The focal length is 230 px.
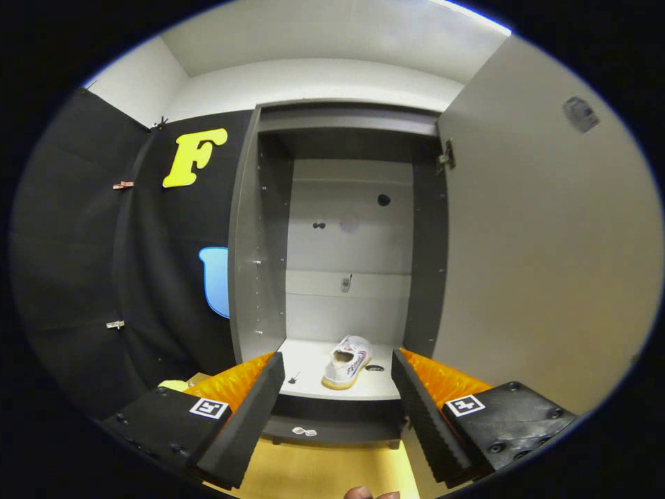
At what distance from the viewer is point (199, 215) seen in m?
0.782

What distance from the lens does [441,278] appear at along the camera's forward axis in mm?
384

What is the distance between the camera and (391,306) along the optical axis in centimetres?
59.9

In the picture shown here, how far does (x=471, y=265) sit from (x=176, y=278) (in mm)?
971

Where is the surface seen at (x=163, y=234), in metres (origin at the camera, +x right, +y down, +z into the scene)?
(-0.729, -0.082, 0.779)

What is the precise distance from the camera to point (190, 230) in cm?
77.9

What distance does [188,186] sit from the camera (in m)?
0.789

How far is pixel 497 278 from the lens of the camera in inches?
8.63

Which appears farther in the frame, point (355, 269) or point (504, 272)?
point (355, 269)

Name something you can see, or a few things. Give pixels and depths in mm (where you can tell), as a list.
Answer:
- wooden floor (321, 470)
- grey shoe cabinet (258, 229): 427 mm
- white shoe (348, 362)
- small white scrap (306, 433)

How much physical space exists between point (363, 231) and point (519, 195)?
0.452 meters

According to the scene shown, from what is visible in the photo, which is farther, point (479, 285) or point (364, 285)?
point (364, 285)

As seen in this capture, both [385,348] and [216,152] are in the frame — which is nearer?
[385,348]

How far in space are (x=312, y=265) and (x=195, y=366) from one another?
78.0 cm

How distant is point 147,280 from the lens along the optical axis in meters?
0.720

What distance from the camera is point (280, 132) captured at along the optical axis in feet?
1.258

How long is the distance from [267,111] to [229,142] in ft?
1.836

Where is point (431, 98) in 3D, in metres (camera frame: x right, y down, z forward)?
(0.541, -0.986, 0.913)
